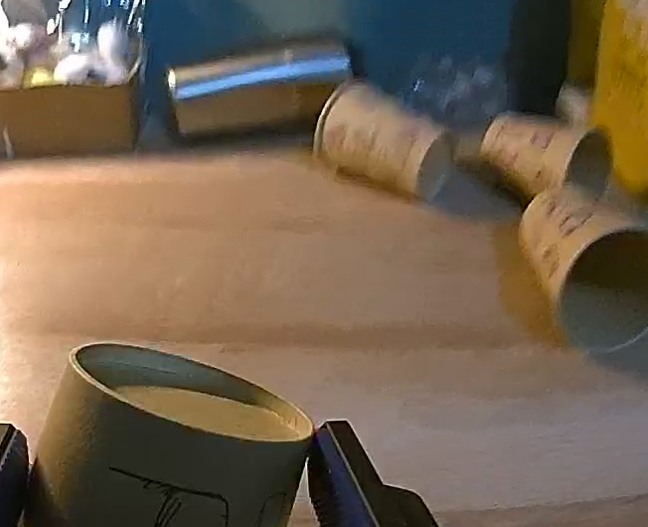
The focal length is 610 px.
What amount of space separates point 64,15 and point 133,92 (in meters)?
0.112

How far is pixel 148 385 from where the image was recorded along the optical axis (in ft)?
0.410

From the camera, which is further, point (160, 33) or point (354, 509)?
point (160, 33)

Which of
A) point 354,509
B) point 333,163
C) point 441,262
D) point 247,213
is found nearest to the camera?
point 354,509

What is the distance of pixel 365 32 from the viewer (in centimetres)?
55.5

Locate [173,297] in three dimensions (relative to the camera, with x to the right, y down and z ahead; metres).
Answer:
(-0.081, 0.018, 0.322)

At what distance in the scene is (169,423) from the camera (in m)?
0.094

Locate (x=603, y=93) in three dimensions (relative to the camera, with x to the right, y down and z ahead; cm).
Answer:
(27.3, -15.5, 52.4)

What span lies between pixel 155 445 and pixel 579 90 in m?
0.633

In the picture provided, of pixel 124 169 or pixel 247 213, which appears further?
pixel 124 169

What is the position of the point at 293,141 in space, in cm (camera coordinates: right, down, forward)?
(-2.4, -10.5, 52.4)

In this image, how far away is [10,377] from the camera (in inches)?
10.08

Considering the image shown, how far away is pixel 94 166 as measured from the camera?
1.526 feet

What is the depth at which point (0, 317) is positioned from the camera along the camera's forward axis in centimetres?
29.3

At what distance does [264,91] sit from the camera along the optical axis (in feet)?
1.611

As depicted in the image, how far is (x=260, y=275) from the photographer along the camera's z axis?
13.58 inches

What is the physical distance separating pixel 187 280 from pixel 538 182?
9.74 inches

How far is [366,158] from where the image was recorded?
0.428 m

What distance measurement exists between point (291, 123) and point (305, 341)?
26.5cm

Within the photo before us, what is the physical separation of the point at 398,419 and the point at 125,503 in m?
0.182

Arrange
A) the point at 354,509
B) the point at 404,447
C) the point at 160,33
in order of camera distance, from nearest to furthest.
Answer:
the point at 354,509 → the point at 404,447 → the point at 160,33

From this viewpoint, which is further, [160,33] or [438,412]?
[160,33]

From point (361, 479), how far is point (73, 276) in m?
0.277
